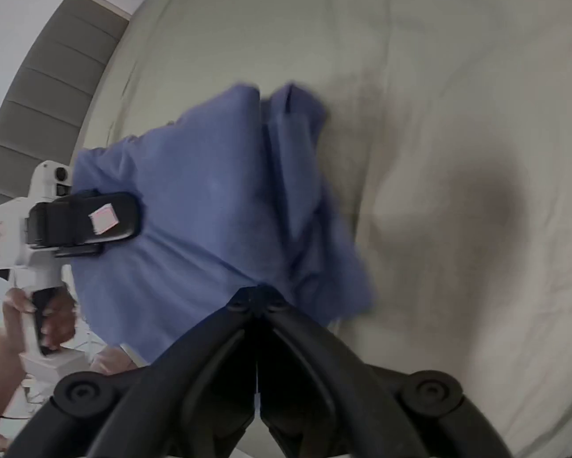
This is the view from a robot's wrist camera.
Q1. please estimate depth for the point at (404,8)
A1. approximately 11 cm

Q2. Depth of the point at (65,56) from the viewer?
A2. approximately 54 cm

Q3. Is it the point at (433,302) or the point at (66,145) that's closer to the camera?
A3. the point at (433,302)

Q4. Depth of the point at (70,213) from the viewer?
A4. approximately 15 cm

